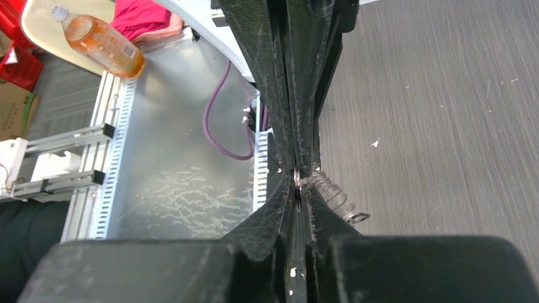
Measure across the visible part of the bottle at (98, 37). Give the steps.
Actual size ~ 8.6 cm
Opposite edges: (86, 56), (107, 23)
Size in the image = sqrt((107 - 86)**2 + (56 - 23)**2) = 39 px
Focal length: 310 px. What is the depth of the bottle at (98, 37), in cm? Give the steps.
Depth = focal length * actual size / size in the image = 310 * 8.6 / 39 = 68.4 cm
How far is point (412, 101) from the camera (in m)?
0.550
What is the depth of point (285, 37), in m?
0.122
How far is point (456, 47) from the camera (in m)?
0.561
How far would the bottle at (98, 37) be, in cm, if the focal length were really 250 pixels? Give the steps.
Depth = focal length * actual size / size in the image = 250 * 8.6 / 39 = 55.1 cm
